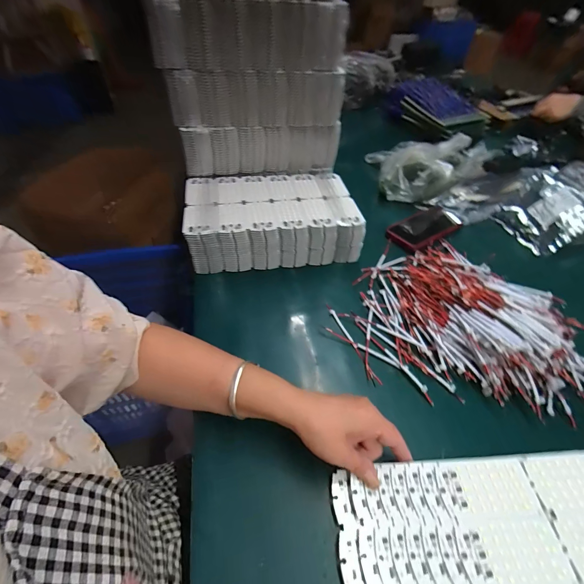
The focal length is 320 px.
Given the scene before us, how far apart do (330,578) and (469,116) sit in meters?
1.109

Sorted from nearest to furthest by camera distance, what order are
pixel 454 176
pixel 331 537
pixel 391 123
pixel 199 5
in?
1. pixel 331 537
2. pixel 199 5
3. pixel 454 176
4. pixel 391 123

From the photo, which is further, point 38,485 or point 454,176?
point 454,176

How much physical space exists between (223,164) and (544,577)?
714 mm

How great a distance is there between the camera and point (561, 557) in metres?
0.276

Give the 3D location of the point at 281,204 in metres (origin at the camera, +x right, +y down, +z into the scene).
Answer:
(-0.019, -0.158, 0.574)

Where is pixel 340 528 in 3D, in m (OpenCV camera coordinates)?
(0.048, 0.233, 0.312)

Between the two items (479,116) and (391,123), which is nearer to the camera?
(479,116)

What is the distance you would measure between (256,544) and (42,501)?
0.671ft

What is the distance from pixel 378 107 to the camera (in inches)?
45.36

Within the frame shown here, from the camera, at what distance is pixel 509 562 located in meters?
0.275

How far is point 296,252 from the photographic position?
0.559 meters

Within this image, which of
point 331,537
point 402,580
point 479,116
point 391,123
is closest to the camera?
point 402,580

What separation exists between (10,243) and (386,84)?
1.375 metres

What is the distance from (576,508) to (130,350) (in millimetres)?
452

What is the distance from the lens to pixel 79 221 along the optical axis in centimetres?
144.6

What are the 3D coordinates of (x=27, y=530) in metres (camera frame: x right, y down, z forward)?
(-0.143, 0.129, 0.171)

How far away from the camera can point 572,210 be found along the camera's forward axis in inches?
24.01

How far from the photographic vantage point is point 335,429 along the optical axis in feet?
1.020

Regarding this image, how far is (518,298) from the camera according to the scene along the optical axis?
17.85 inches

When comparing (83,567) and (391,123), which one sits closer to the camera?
(83,567)

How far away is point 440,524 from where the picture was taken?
29.8 cm

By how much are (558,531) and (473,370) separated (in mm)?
177
